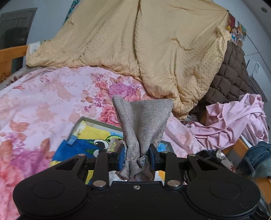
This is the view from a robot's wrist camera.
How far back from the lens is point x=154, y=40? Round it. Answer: That's 77 centimeters.
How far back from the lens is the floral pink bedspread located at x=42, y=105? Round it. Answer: That's 33 centimeters.
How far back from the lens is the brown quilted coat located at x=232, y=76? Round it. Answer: That's 59 centimeters.
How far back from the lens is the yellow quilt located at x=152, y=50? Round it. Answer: That's 76 centimeters.
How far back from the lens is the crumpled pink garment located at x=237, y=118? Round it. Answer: That's 47 centimeters.
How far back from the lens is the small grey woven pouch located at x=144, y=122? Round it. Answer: That's 16 centimeters.
